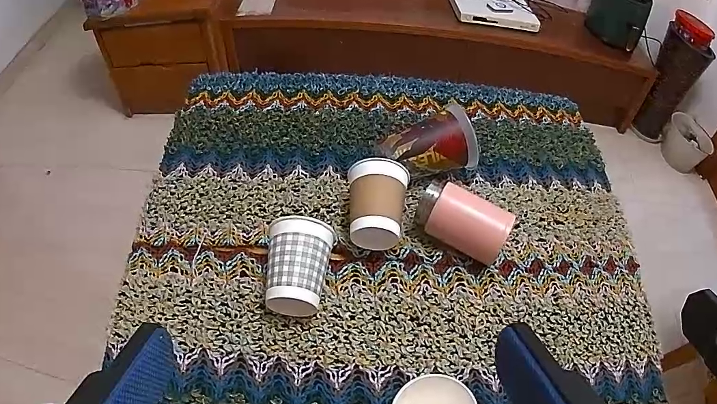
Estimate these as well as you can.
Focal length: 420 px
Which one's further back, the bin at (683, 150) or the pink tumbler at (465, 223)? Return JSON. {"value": "bin"}
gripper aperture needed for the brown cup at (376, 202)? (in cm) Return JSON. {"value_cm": 6}
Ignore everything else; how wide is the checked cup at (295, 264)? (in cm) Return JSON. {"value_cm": 6}
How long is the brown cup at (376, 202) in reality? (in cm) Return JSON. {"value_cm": 10}
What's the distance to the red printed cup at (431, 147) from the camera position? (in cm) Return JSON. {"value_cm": 49}
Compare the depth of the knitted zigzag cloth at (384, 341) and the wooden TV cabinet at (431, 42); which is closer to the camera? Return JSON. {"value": "knitted zigzag cloth"}
